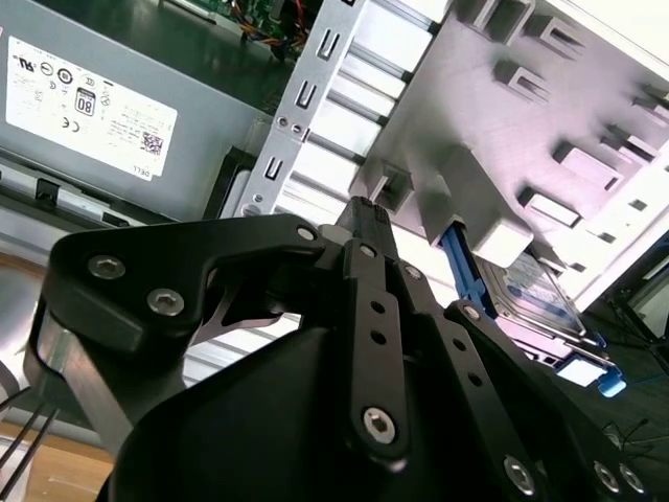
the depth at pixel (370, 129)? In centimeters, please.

35.6 cm.

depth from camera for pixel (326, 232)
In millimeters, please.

135 mm.

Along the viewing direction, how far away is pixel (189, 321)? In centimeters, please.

7.3 cm.

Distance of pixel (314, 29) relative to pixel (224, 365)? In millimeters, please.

440 mm.

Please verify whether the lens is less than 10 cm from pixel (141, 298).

Yes.

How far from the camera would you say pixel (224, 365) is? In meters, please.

0.514 m.

